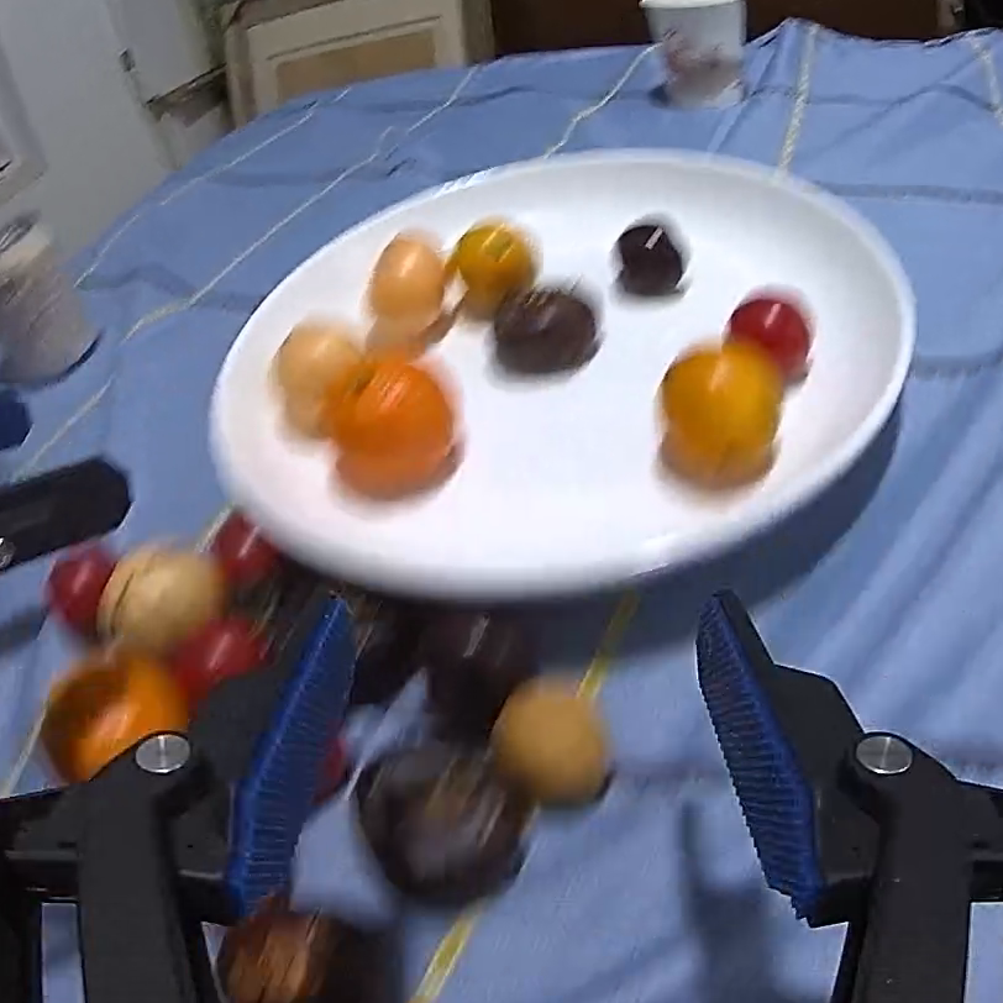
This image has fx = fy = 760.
Scanning the image from right to left, is the dark wrinkled fruit @ (547, 327) passed before the pale round fruit @ (163, 589)?
[1] yes
[2] no
1
If my eyes are on the paper cup and I'm where the camera is, should I glance right or left to spot the pale round fruit @ (163, 589)?
[1] right
[2] left
2
If the photo were read like a map with north at the top, which of the pale round fruit @ (163, 589) or the paper cup would be further north?
[1] the paper cup
[2] the pale round fruit
1
If someone said the paper cup is nearer the camera than the pale round fruit @ (163, 589), would they be wrong or right?
[1] right
[2] wrong
2
If you set aside whichever of the dark wrinkled fruit @ (547, 327) and the paper cup is farther from the camera, is the dark wrinkled fruit @ (547, 327) what remains?
[1] no
[2] yes
2
